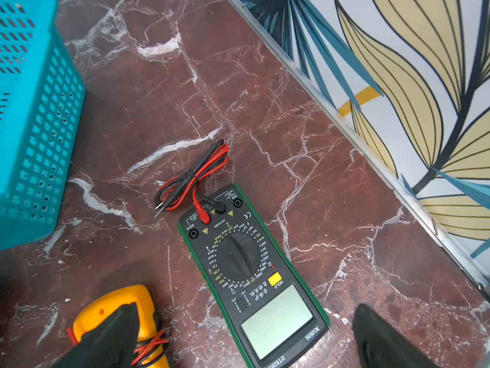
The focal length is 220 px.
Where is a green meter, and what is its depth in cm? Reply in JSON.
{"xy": [277, 321], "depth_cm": 21.6}
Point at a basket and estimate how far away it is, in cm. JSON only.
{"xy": [8, 89], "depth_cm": 30.8}
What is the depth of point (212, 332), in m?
0.237
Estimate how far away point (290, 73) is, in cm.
31.7
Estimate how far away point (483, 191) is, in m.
0.238
